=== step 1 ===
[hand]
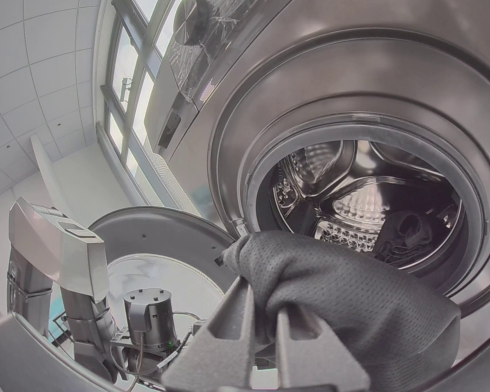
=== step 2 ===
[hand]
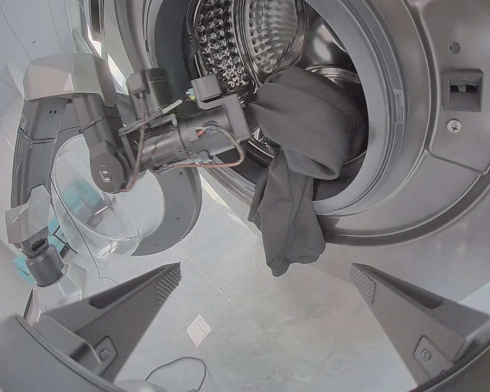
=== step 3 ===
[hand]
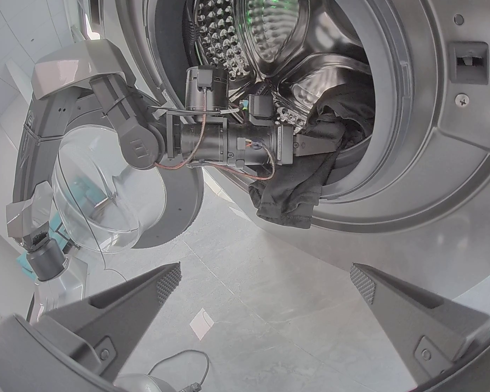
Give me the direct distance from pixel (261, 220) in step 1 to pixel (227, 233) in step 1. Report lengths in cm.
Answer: About 8.3 centimeters.
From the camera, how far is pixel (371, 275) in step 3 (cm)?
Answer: About 7.6 centimeters.
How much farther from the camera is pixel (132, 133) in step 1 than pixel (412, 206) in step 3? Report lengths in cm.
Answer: 235.6 centimeters.
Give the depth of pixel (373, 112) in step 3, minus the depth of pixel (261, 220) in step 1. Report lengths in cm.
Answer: -12.3 centimeters.
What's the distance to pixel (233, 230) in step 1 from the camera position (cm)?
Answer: About 37.1 centimeters.
